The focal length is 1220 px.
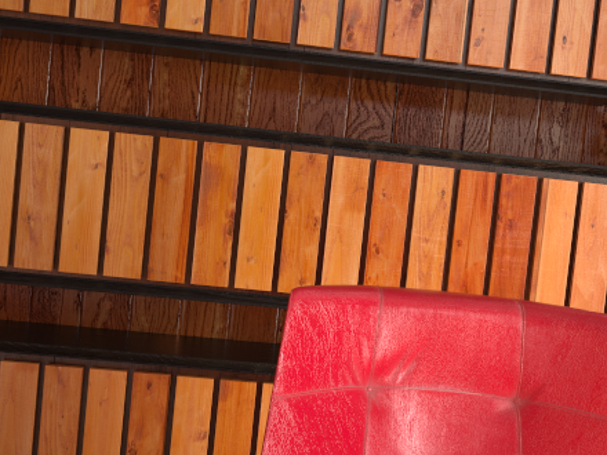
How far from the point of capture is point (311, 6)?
265 cm

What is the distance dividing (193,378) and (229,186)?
43 cm

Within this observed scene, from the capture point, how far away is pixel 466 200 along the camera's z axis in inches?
106

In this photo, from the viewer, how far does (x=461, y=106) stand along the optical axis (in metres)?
3.00

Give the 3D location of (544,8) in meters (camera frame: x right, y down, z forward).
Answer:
(0.53, -0.48, 2.68)

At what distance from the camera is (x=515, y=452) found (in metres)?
1.93

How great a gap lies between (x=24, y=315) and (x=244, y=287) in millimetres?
624

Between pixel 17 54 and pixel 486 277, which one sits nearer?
pixel 486 277

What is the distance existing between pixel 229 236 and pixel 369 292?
78cm

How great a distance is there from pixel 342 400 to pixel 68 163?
3.38 ft

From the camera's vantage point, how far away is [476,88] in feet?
9.46

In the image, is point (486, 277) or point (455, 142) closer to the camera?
point (486, 277)

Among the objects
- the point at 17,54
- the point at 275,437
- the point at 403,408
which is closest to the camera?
the point at 275,437

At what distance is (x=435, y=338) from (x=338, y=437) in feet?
0.77

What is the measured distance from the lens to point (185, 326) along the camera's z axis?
3.01 metres

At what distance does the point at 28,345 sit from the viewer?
8.84ft

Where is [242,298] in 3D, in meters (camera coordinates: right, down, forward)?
(-0.13, 0.16, 2.71)

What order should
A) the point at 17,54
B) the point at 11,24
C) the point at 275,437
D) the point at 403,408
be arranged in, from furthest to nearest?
the point at 17,54, the point at 11,24, the point at 403,408, the point at 275,437

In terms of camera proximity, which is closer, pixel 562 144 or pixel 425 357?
pixel 425 357

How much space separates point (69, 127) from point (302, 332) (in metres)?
1.05

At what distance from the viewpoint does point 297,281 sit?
2690 millimetres

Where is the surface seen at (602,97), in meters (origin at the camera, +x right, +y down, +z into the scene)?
(0.67, -0.29, 2.71)

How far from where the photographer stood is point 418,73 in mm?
2694
